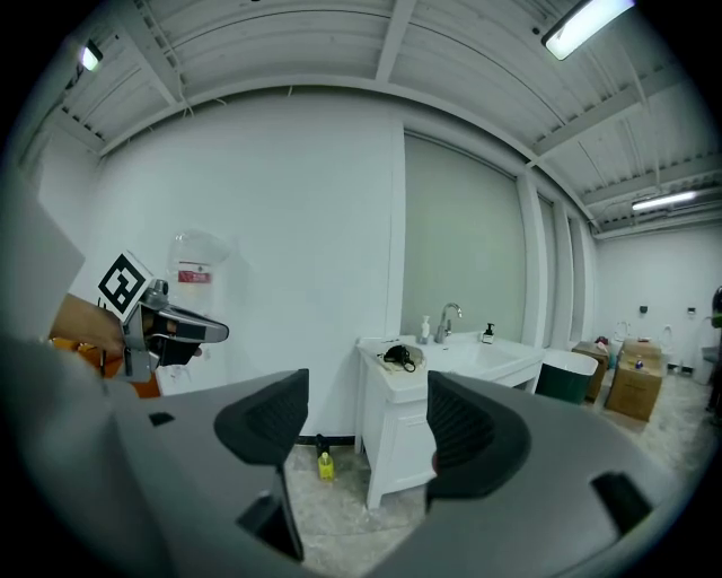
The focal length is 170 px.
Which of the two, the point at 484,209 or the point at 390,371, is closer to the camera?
the point at 390,371

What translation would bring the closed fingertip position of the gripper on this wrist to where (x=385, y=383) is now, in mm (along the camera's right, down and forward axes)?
(77, 263, 419)

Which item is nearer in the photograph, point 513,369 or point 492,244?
point 513,369

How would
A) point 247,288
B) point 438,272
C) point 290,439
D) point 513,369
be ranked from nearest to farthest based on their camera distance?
point 290,439 < point 513,369 < point 247,288 < point 438,272

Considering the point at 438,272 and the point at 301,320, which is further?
the point at 438,272

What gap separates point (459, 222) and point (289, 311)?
1.488 metres

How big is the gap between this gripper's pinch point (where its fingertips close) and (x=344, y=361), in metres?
0.953

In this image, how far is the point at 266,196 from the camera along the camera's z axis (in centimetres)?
90.7

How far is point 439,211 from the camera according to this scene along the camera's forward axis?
127.4cm

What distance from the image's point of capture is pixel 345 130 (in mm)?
990

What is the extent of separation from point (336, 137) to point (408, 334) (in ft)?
5.026

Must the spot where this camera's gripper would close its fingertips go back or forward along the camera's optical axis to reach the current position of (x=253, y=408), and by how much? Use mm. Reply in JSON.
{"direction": "back", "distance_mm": 59}

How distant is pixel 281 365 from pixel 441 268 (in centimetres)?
130.7

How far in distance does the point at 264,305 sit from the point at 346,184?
897mm

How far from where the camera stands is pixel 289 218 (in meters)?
0.930

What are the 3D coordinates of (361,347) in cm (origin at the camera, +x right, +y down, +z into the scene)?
(-1.3, 30.4, 86.1)

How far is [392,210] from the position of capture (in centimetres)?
103.1

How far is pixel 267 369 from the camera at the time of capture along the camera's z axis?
0.896m

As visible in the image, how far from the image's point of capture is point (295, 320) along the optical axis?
93.0cm

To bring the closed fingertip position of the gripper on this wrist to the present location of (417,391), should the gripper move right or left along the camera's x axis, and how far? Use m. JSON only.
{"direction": "right", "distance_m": 0.178}

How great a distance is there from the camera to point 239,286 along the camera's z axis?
0.879 meters

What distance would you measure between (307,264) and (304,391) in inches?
36.53

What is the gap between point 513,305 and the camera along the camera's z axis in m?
1.427

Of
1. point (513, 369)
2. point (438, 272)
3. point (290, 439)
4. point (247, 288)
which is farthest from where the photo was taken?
point (438, 272)

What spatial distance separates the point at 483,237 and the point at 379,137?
1.240 metres

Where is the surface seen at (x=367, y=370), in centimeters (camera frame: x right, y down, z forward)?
(1.7, 45.7, 89.5)

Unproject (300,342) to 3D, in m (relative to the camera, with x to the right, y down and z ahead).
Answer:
(-0.369, 0.314, 0.933)
